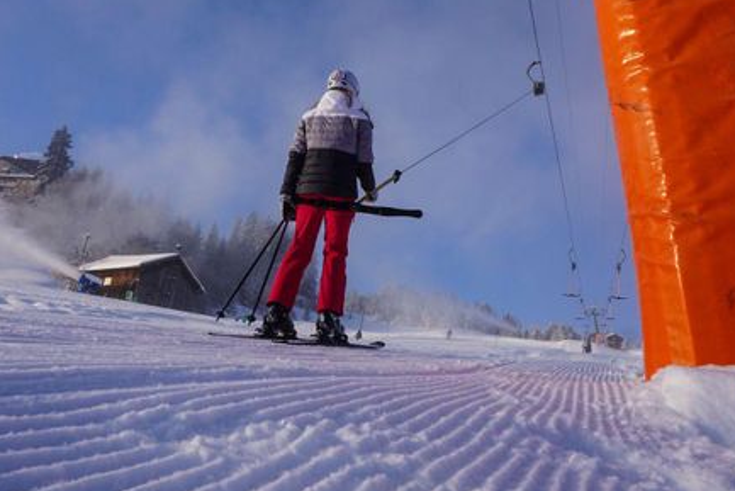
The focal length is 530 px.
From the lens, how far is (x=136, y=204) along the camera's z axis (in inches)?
2327

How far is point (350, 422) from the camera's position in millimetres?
1041

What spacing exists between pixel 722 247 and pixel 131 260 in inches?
1476

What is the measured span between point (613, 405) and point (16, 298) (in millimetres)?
4543

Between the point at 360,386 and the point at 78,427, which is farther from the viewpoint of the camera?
the point at 360,386

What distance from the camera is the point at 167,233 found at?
57.7 metres

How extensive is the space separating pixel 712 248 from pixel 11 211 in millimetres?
58196

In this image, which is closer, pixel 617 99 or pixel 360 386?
pixel 360 386

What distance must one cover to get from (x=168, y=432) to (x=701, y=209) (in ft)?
6.40

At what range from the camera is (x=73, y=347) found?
158 centimetres

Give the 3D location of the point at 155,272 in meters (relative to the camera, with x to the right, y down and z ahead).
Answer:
(-14.69, 1.86, 35.61)

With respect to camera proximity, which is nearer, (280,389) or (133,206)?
(280,389)

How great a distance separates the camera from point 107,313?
4614mm

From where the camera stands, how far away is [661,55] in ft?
7.29

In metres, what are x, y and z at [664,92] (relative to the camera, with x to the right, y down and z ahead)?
(1.16, -0.61, 2.18)

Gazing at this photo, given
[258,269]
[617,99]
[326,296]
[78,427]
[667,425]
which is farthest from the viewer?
[258,269]

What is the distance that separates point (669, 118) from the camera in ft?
7.05

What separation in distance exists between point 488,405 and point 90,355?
1.10m

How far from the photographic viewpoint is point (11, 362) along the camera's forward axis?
41.2 inches

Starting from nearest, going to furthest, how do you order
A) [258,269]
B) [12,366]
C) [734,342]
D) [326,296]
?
[12,366], [734,342], [326,296], [258,269]

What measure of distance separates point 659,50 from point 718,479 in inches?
70.5

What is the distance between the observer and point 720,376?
5.38ft

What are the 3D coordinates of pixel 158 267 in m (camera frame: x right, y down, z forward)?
(-14.49, 1.51, 35.70)
